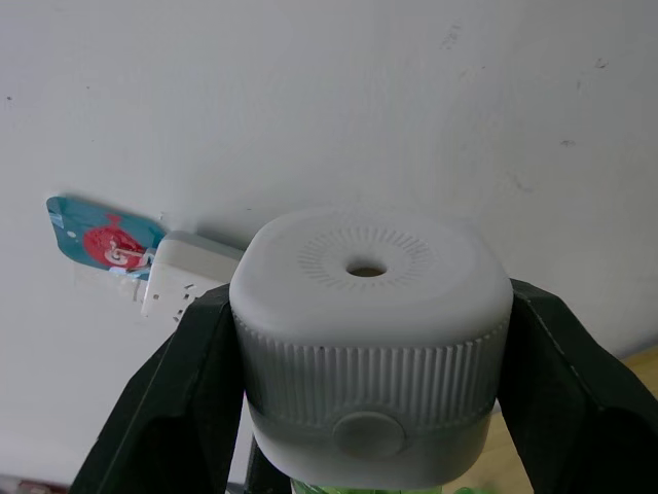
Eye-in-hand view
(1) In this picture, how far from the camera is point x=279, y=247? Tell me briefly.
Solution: Point x=279, y=247 is at a depth of 9.0 centimetres.
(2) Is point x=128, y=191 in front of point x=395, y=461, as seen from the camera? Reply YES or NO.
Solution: NO
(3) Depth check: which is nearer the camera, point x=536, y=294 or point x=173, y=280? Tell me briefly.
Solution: Of the two, point x=536, y=294 and point x=173, y=280, the one nearest the camera is point x=536, y=294.
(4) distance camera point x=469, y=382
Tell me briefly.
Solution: In this image, the depth of point x=469, y=382 is roughly 7.0 centimetres.
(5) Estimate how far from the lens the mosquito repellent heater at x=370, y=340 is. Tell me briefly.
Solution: The range from the camera to the mosquito repellent heater at x=370, y=340 is 6.5 centimetres.
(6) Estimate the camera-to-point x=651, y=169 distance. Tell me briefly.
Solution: Point x=651, y=169 lies at roughly 23.6 centimetres from the camera.
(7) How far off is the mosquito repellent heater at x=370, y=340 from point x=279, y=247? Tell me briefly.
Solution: Measured in 3D, the distance from point x=279, y=247 to the mosquito repellent heater at x=370, y=340 is 3.4 centimetres.
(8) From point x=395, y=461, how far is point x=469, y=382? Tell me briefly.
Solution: The distance separating point x=395, y=461 and point x=469, y=382 is roughly 2.2 centimetres.
